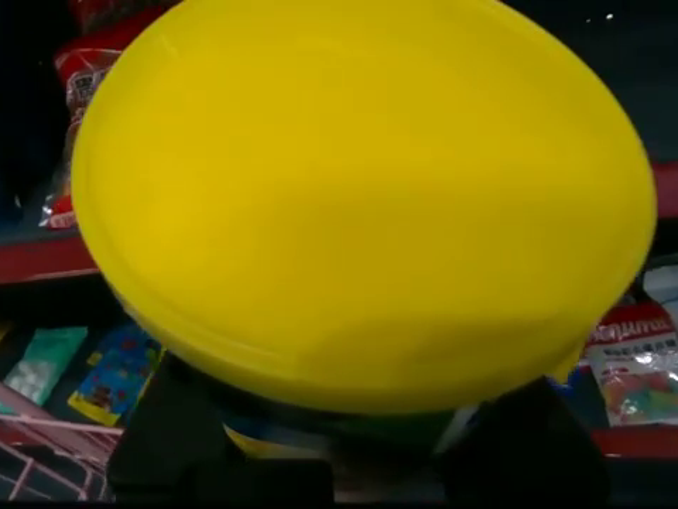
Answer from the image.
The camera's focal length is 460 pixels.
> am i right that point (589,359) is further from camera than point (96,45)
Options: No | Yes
Yes
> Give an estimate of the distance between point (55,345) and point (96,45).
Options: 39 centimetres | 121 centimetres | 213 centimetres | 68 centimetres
68 centimetres
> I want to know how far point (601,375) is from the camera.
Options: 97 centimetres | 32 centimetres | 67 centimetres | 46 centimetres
67 centimetres
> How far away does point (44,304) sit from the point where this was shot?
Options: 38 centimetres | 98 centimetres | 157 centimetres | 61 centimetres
98 centimetres
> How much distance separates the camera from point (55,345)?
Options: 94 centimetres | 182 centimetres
94 centimetres
